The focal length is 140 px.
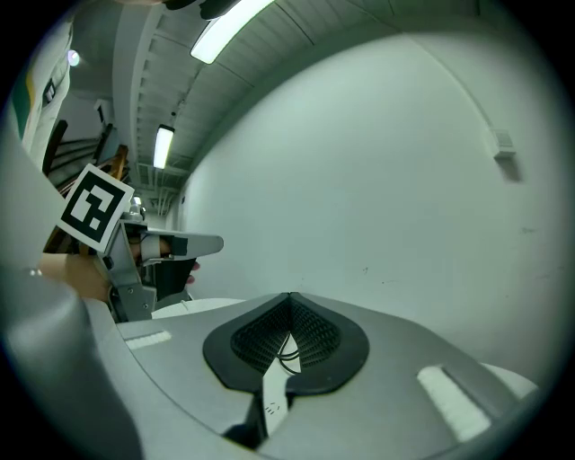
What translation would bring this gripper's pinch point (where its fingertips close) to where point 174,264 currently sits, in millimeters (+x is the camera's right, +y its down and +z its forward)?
(-132, -8, 26)

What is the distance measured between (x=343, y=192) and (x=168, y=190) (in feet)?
14.651

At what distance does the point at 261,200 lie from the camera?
0.717m

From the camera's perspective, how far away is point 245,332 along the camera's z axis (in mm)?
62

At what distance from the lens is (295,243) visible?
56.2 cm

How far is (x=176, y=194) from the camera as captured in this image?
3.218 m

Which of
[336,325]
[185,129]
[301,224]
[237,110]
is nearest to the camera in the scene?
[336,325]

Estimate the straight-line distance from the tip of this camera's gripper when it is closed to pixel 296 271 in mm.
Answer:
458

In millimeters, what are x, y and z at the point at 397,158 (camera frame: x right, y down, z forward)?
(339, -217, 333)

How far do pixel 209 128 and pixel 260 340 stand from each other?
8.450 feet

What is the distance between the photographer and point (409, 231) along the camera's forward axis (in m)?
0.313

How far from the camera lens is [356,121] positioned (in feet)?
1.362

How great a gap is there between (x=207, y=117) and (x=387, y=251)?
245.9 cm

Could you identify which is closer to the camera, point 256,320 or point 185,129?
point 256,320

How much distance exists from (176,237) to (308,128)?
2.232 ft

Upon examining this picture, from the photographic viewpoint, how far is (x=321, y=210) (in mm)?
497

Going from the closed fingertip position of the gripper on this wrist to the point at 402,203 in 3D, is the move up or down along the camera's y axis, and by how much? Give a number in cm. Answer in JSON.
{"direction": "up", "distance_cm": 12.3}

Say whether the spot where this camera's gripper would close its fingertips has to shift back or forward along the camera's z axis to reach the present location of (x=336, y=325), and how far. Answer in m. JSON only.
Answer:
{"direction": "back", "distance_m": 0.046}

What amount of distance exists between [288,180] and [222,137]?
1300 millimetres

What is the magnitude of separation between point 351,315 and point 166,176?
4231mm

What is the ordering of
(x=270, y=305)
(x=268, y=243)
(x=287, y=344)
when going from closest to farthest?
(x=270, y=305) < (x=287, y=344) < (x=268, y=243)

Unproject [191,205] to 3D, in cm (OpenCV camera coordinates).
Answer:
(-150.8, -34.3, 181.8)

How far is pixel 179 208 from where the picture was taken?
274.5 cm

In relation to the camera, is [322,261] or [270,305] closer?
[270,305]

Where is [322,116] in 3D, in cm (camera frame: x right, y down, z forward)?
(14.9, -51.0, 51.1)

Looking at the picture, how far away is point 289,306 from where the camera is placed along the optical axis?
0.324ft

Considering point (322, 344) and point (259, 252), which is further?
point (259, 252)
